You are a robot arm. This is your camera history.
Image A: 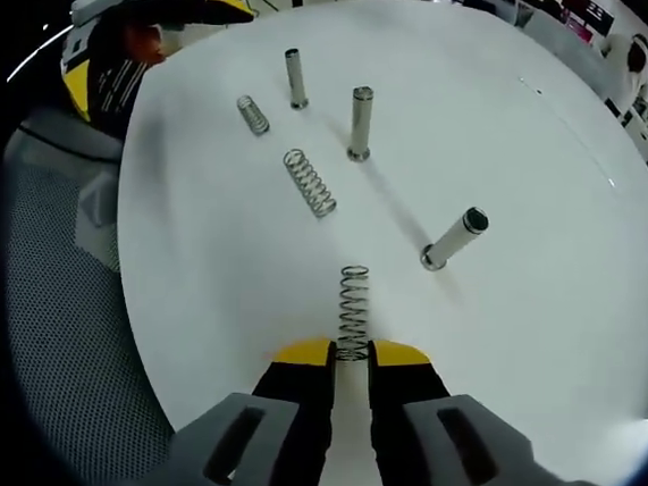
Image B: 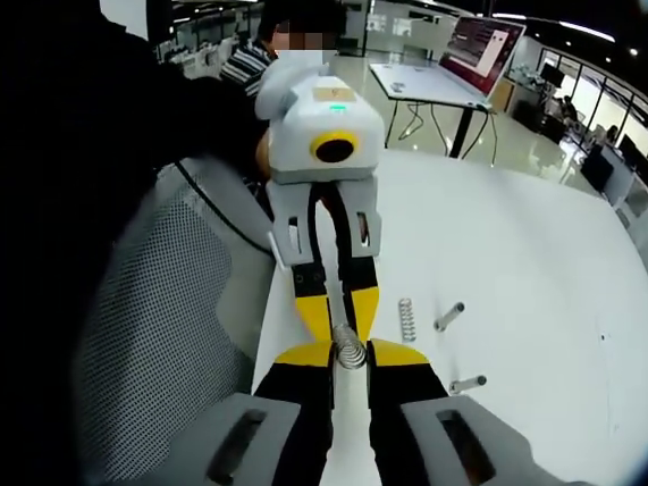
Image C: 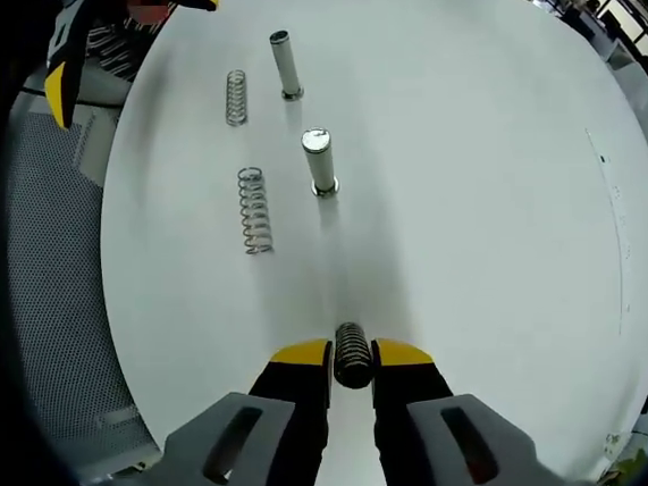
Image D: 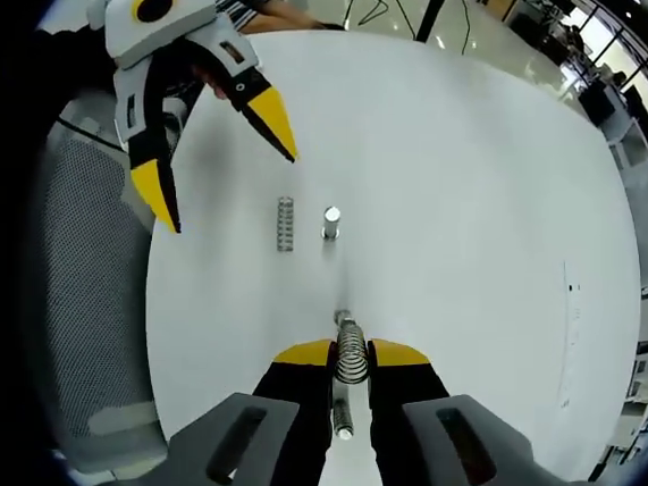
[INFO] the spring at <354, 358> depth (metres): 0.105
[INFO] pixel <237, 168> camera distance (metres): 0.251
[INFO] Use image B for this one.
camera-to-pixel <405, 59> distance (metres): 3.734
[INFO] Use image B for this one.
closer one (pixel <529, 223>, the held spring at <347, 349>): held spring at <347, 349>
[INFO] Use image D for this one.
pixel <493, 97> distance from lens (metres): 0.299
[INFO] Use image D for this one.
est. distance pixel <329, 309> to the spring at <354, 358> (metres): 0.110
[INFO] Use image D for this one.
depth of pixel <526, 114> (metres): 0.296
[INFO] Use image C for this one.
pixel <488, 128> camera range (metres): 0.143
